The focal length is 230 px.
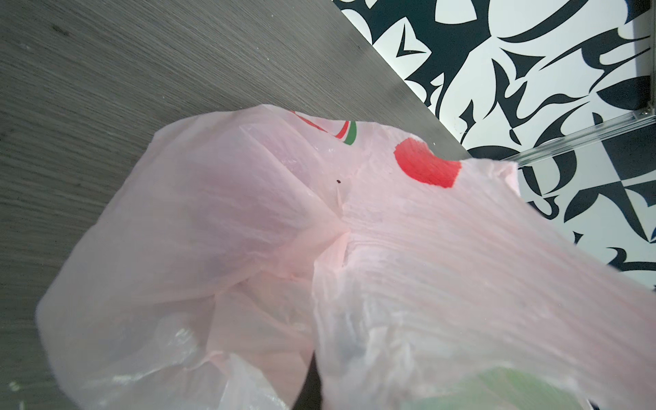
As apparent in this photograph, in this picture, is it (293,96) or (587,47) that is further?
(587,47)

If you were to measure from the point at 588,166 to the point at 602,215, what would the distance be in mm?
145

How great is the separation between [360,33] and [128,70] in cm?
42.1

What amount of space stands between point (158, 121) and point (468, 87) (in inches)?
27.05

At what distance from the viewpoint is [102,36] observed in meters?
0.175

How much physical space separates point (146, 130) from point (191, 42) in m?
0.102

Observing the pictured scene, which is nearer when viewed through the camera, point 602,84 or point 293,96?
point 293,96

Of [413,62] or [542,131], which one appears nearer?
[413,62]

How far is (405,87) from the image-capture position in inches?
21.61

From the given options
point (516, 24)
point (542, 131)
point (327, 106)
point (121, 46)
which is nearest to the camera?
point (121, 46)

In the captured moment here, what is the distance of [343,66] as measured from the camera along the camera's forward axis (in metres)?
0.392

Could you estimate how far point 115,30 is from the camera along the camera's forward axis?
0.182 meters

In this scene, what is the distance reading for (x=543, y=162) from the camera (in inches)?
30.48

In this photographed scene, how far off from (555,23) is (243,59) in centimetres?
62.8

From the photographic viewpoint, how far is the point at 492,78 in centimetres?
58.5

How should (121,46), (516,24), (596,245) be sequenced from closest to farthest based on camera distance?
(121,46) < (516,24) < (596,245)

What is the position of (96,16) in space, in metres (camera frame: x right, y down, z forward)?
(-0.184, -0.129, 0.176)

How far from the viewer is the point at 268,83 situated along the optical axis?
272 mm

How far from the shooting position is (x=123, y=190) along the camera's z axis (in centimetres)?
15.6

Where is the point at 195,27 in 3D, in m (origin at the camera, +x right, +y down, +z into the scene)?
(-0.141, -0.158, 0.229)

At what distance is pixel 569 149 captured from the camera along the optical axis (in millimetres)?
729

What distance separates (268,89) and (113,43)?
0.433 feet

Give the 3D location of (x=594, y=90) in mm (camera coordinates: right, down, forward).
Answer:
(669, -257, 590)
